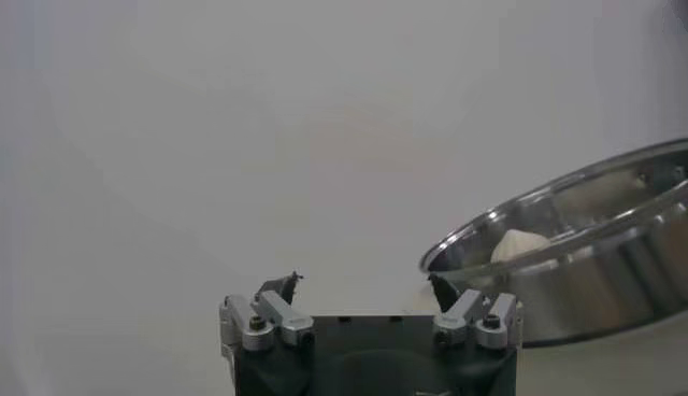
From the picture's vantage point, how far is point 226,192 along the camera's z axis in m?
0.663

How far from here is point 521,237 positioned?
41.2cm

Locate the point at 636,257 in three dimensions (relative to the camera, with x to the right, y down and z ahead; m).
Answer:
(0.194, 0.039, 0.233)

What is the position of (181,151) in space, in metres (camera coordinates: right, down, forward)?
(-0.309, -0.090, 0.660)

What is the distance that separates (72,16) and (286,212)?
0.535 meters

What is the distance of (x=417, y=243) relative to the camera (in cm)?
69.2

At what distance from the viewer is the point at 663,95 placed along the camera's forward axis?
80.6 centimetres

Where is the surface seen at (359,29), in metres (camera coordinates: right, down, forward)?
(0.028, -0.349, 0.724)

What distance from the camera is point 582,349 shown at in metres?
0.255

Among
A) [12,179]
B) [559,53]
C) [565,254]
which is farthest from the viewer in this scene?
[559,53]

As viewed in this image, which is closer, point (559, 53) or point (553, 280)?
point (553, 280)

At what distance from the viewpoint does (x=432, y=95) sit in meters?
0.731

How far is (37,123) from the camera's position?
630mm

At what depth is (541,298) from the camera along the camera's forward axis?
0.258m

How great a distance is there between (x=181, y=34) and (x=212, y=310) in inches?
20.56

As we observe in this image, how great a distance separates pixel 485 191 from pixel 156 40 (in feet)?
2.316

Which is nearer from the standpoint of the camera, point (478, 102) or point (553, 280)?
point (553, 280)

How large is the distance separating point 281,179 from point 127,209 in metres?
0.284

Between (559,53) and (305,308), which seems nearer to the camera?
(305,308)

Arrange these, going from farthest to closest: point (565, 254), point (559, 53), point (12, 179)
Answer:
point (559, 53), point (12, 179), point (565, 254)

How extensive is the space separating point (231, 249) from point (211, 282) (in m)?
0.070

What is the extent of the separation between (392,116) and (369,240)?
0.829ft

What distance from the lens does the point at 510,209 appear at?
0.467m
